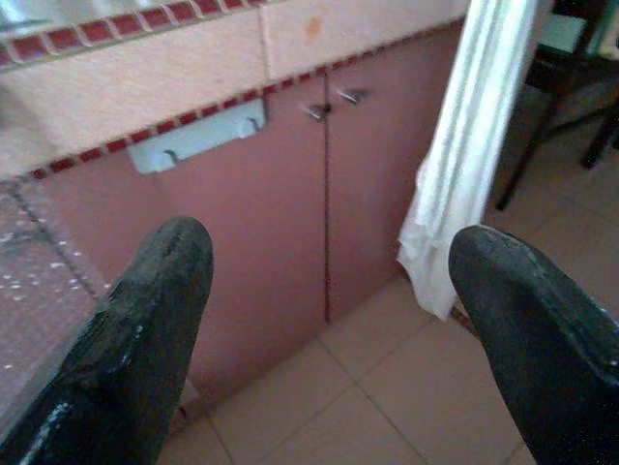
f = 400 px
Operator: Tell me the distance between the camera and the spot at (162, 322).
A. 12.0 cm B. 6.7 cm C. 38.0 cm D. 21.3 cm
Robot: B. 6.7 cm
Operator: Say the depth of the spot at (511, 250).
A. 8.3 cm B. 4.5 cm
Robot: A. 8.3 cm
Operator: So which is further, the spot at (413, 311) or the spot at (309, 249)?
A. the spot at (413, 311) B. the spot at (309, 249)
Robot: A. the spot at (413, 311)
